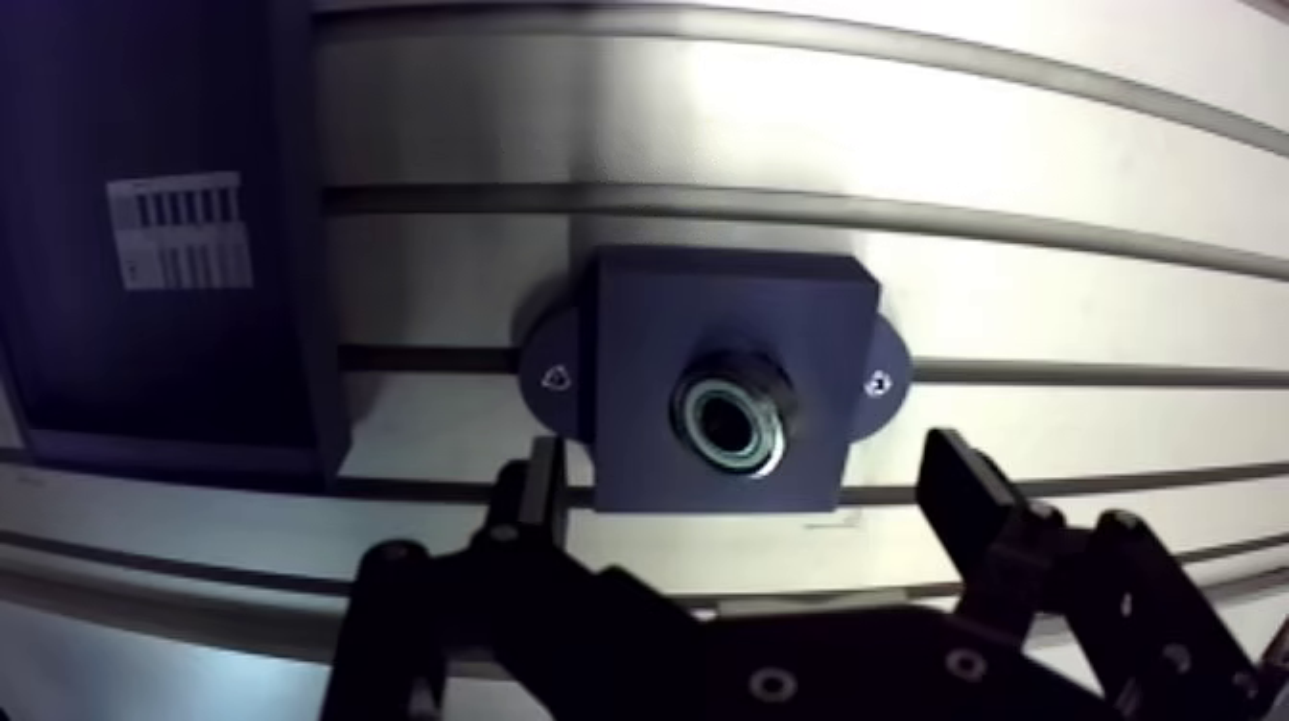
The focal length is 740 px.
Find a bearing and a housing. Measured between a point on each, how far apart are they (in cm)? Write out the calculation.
Bearing: at (733, 417), depth ~ 19.5 cm
Housing: at (643, 317), depth ~ 18.8 cm
Gap across the image ~ 3.6 cm
Depth gap = 19.5 - 18.8 = 0.7 cm
Total distance = sqrt(gap across the image**2 + depth gap**2) = sqrt(3.6**2 + 0.7**2) = 3.7 cm
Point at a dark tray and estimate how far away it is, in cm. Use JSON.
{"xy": [152, 365], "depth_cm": 20.9}
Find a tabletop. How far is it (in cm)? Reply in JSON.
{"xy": [1075, 250], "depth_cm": 20.7}
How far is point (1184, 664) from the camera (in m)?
0.081
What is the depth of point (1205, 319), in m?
0.216
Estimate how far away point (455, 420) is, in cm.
23.0
